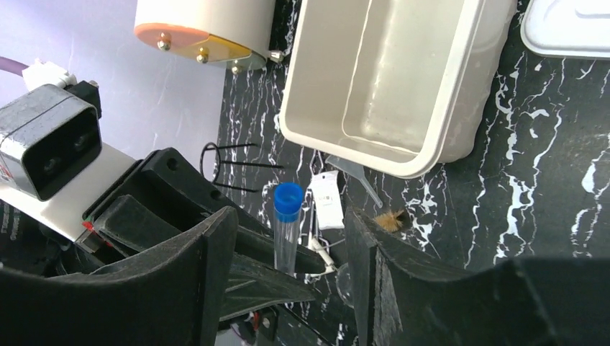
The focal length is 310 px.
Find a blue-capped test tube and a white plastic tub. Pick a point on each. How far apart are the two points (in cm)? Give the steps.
Blue-capped test tube: pixel (288, 191), depth ≈ 14.1 cm
White plastic tub: pixel (395, 59), depth ≈ 44.2 cm
Gap in the image plane ≈ 21.9 cm
Depth gap = 44.2 - 14.1 = 30.1 cm
Total distance = √(gap in the image plane² + depth gap²) = √(21.9² + 30.1²) = 37.2 cm
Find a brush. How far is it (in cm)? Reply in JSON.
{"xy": [390, 220], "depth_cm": 42.3}
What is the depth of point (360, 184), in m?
0.484
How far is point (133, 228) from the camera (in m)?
0.160
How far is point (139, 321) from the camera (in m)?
0.062
